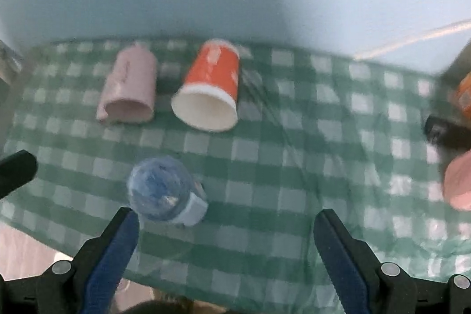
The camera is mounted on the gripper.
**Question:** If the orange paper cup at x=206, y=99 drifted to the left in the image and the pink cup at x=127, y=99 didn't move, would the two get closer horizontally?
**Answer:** Yes.

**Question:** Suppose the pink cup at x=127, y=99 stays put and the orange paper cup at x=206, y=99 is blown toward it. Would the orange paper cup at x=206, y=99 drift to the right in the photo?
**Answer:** No.

